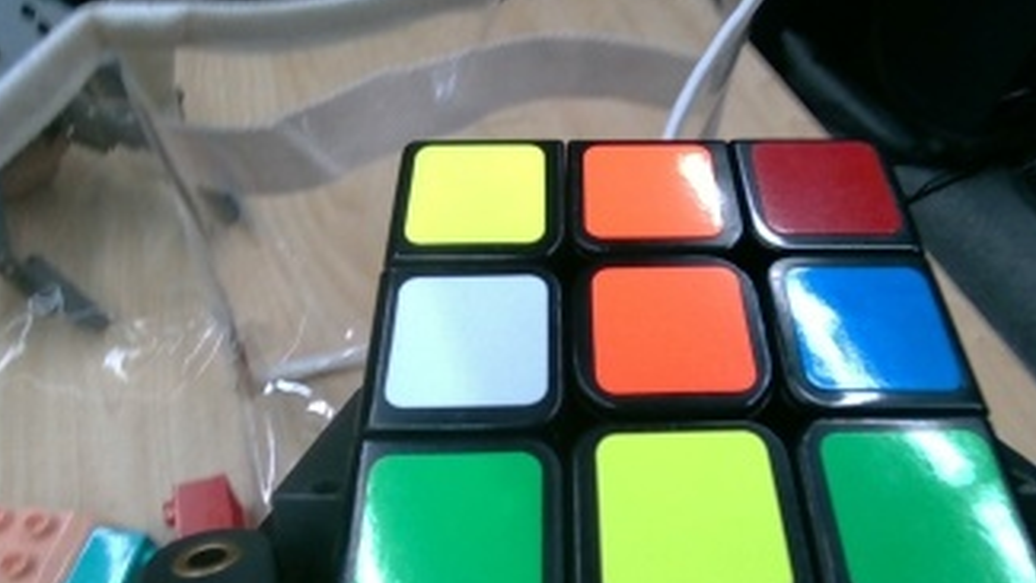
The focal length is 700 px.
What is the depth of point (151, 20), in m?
0.14
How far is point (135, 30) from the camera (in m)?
0.14
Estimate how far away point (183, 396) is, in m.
0.32
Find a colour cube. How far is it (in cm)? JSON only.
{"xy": [686, 530], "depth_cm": 6.5}
